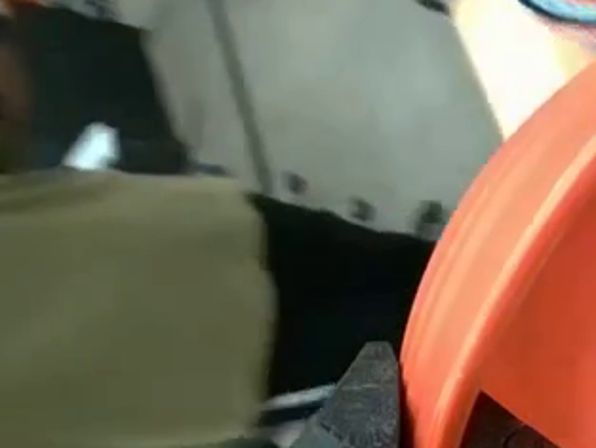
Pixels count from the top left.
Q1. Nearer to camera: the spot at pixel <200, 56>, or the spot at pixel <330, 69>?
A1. The spot at pixel <330, 69>

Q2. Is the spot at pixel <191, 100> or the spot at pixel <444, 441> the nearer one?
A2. The spot at pixel <444, 441>

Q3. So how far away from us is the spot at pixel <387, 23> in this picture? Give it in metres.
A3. 1.90 meters

